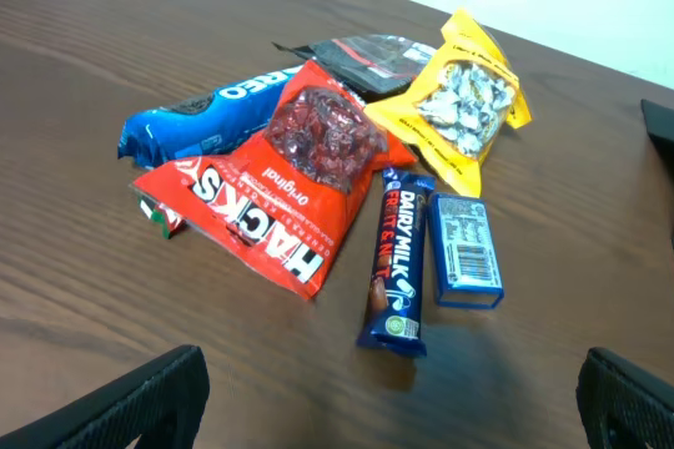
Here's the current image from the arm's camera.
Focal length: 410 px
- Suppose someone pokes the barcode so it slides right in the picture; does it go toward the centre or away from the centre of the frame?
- Away from the centre
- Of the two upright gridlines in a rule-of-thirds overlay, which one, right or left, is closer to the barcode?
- Right
